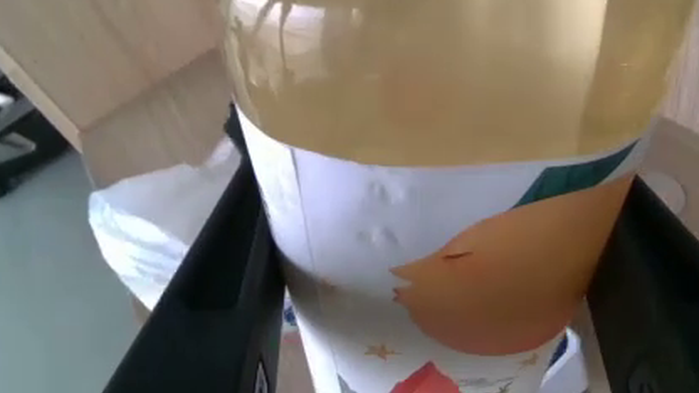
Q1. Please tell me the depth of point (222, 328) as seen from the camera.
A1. Approx. 3.1 inches

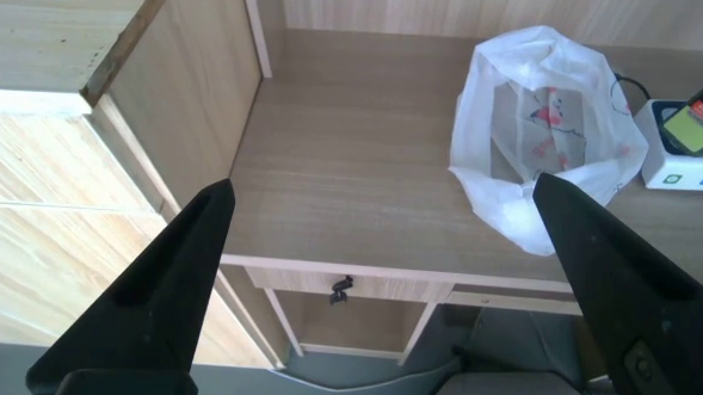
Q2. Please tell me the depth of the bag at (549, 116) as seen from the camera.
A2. Approx. 24.0 inches

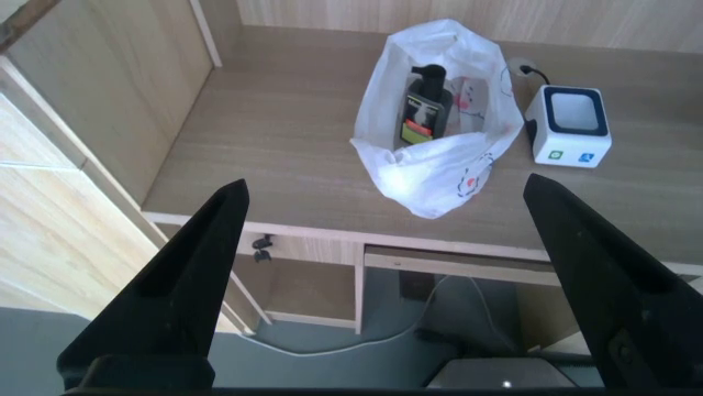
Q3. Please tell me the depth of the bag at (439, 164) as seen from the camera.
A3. Approx. 17.2 inches

